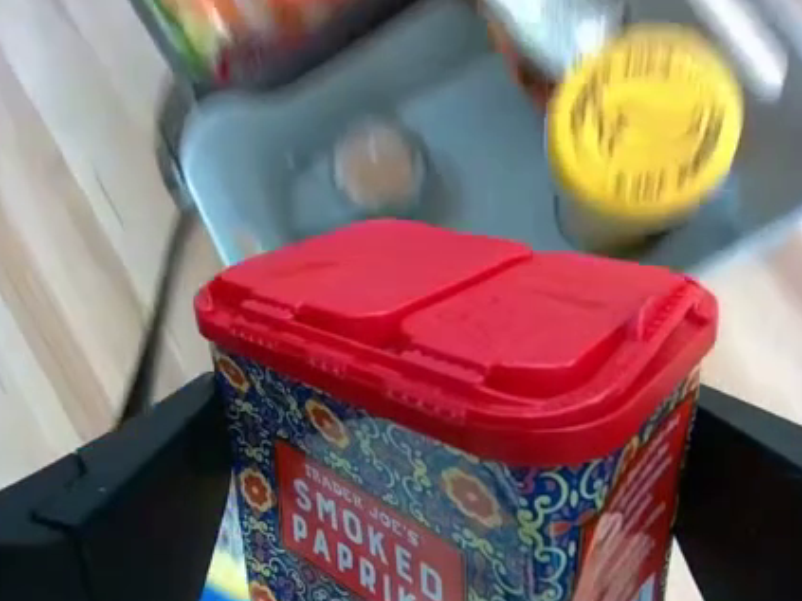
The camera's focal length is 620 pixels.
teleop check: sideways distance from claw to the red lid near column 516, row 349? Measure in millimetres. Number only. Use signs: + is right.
3
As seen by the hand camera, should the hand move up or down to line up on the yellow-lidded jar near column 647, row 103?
up
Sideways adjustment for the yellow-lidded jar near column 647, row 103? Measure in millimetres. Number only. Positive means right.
57
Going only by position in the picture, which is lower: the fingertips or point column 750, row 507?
point column 750, row 507
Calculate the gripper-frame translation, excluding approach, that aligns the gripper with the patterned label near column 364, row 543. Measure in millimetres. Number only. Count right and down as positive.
-14, 4
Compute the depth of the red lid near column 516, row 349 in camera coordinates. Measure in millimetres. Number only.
67
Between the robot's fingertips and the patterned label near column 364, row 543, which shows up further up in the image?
the robot's fingertips
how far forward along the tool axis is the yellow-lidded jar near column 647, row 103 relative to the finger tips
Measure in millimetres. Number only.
73
